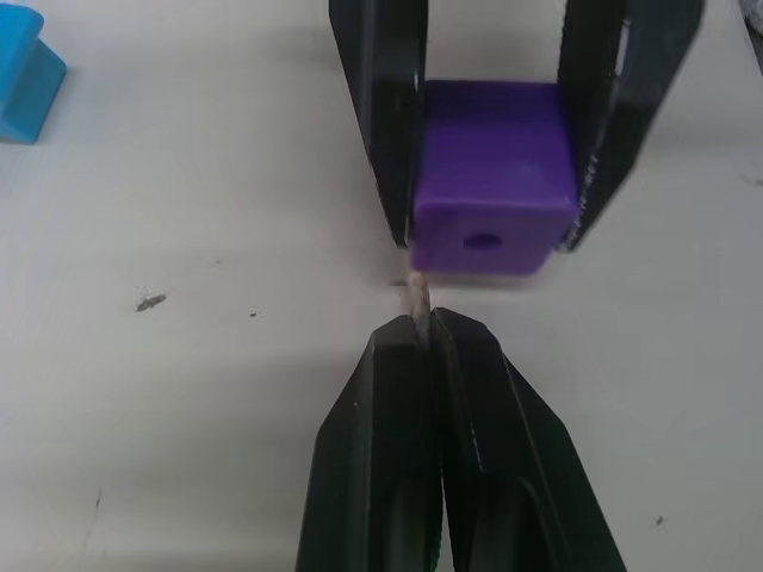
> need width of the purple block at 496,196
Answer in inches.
1.0 inches
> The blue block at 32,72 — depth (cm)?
12.9 centimetres
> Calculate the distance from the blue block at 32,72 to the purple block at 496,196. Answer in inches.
5.3 inches
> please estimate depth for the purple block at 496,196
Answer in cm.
7.8 centimetres
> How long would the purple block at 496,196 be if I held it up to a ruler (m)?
0.036 metres
